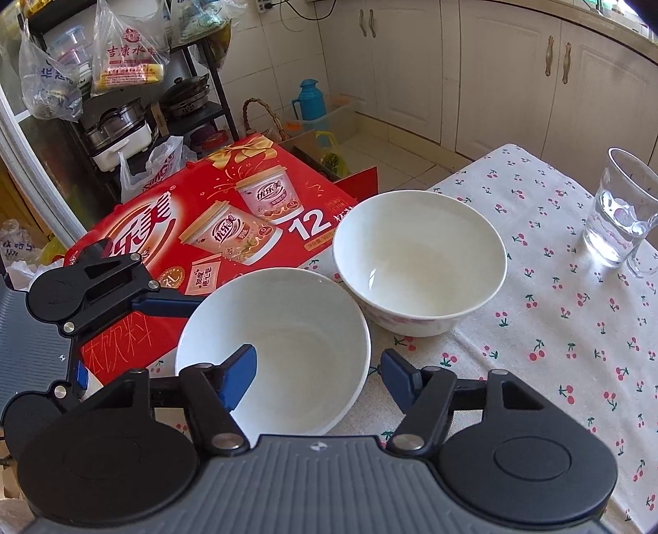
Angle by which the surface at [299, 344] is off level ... 22°
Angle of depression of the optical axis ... 50°
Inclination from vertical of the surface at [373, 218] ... 33°
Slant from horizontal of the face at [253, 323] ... 45°
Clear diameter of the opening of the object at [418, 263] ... 0.10 meters
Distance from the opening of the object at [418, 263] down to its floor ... 0.05 meters
